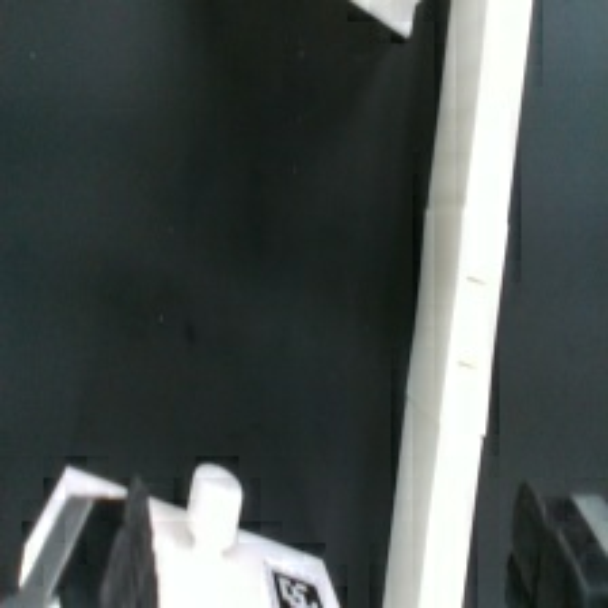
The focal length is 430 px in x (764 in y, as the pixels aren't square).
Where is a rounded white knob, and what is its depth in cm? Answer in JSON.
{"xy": [215, 498], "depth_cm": 15.8}
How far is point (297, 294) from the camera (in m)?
0.189
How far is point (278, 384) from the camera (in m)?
0.190
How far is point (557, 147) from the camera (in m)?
0.217
